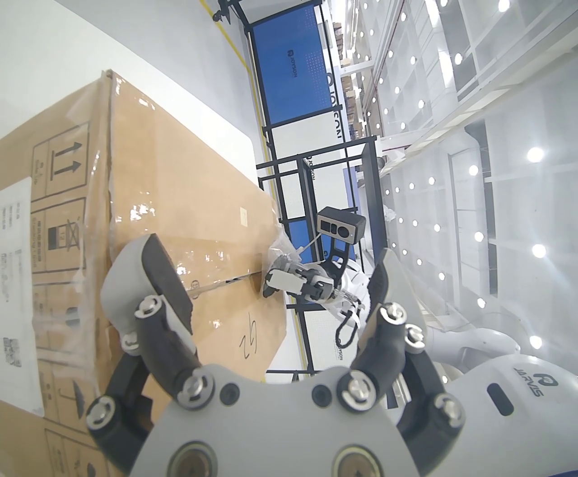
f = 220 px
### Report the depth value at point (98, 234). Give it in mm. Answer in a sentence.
Point (98, 234) lies at roughly 94 mm from the camera.

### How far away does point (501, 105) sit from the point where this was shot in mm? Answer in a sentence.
The distance from the camera to point (501, 105) comes out to 3087 mm.

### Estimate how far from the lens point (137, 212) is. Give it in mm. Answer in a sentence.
Relative to the camera, point (137, 212) sits at a depth of 106 mm.

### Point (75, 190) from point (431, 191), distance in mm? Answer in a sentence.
Between point (75, 190) and point (431, 191), the distance is 5414 mm.

